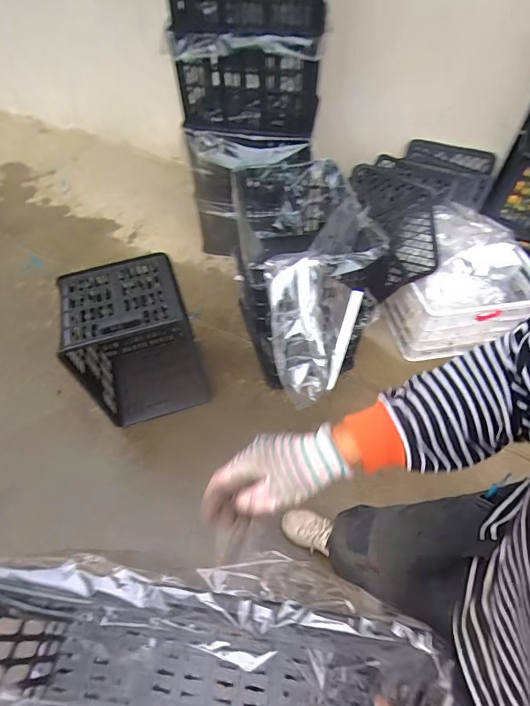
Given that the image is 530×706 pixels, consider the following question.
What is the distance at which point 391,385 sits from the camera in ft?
4.940

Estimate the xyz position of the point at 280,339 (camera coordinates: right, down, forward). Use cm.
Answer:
(4.2, -3.6, 111.9)

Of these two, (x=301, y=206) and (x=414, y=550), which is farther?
(x=301, y=206)

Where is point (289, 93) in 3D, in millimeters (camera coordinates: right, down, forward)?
(83, -878, 1370)

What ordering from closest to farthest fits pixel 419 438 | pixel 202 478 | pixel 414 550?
pixel 419 438, pixel 414 550, pixel 202 478

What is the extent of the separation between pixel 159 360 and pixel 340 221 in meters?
0.834

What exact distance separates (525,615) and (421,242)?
1.369m

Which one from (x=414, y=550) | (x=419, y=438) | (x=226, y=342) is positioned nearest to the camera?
(x=419, y=438)

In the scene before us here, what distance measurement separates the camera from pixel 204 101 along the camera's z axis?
145.7 centimetres

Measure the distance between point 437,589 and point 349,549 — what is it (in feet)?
1.092

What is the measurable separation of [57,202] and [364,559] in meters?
2.143

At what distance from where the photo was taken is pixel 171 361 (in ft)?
5.110

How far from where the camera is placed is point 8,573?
409mm

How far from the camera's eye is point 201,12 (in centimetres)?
117.2

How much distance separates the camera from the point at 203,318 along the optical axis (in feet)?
5.409

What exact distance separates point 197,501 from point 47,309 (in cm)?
106.9

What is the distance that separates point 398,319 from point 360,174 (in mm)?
639

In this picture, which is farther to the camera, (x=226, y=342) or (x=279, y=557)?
(x=226, y=342)

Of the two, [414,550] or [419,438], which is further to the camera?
[414,550]

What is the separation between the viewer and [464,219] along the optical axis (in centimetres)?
149.6

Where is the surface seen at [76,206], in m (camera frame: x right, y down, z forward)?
(-0.947, -0.735, 2.036)

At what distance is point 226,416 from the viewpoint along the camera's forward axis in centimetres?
147.9

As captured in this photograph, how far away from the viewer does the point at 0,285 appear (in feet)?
5.473
